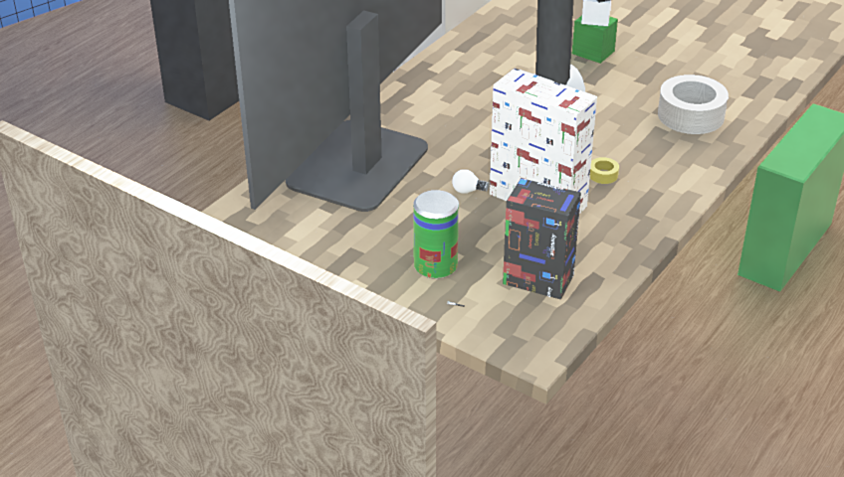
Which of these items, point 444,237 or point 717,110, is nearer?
point 444,237

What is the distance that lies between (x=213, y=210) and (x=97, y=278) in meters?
0.40

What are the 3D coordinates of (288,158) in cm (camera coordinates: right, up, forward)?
(-19.9, 11.9, 197.0)

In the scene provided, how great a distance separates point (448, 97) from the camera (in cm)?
237.7

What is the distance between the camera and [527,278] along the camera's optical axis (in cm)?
194.5

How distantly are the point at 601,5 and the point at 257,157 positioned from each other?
827mm

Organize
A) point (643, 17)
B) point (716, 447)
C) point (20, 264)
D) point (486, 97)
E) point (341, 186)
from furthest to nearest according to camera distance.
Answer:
point (20, 264)
point (716, 447)
point (643, 17)
point (486, 97)
point (341, 186)

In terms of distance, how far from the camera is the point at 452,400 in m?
3.03

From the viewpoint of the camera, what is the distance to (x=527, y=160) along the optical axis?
6.758 ft

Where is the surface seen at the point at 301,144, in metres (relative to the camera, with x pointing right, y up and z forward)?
(-0.182, 0.141, 1.995)

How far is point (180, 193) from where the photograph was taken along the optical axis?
12.001ft

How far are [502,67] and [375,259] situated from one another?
605mm

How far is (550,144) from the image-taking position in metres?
2.01

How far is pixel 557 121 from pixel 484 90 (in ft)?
1.42

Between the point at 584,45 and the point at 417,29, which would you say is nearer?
the point at 417,29

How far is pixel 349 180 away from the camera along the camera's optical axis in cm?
216.3

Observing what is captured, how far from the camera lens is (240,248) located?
1511 mm
